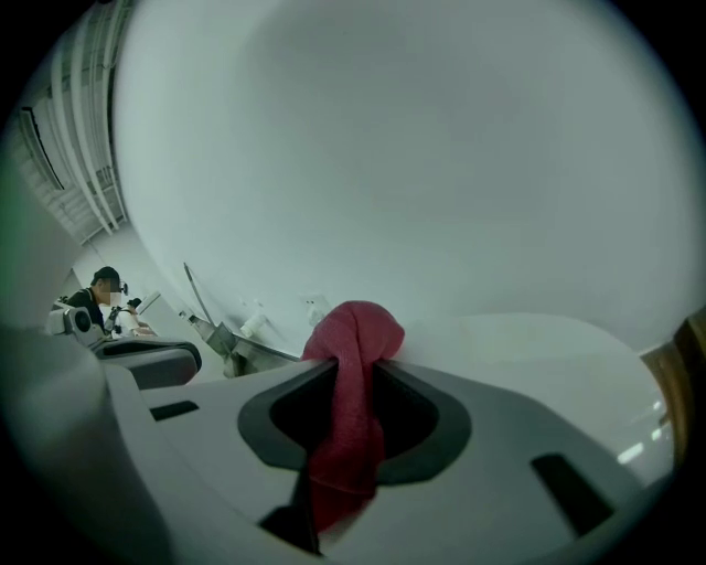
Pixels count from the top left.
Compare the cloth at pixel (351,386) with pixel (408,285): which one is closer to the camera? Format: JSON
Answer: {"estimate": "cloth at pixel (351,386)"}
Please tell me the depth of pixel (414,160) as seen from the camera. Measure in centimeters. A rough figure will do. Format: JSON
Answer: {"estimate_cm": 15}
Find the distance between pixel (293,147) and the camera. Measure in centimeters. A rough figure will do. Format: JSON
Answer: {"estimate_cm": 18}
